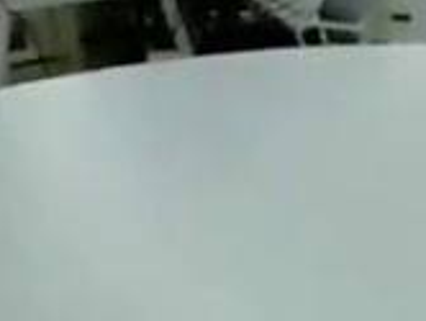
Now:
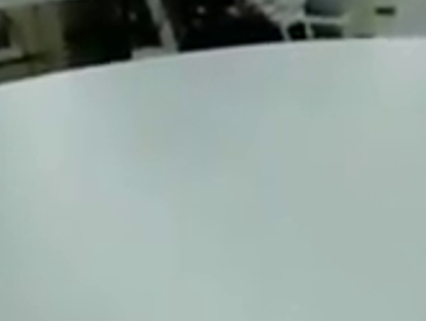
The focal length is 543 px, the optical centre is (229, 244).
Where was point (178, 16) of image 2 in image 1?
[193, 20]
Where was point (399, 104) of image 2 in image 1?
[414, 110]
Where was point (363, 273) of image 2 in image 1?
[376, 279]
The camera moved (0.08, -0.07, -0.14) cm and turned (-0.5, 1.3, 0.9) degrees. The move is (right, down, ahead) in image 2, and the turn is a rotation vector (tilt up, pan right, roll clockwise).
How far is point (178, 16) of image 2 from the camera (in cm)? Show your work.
In image 1: (193, 20)
Lens distortion: too large to triangulate
Estimated depth ≈ 221.1 cm
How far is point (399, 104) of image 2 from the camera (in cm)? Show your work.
In image 1: (414, 110)
Lens distortion: too large to triangulate
Estimated depth ≈ 56.2 cm
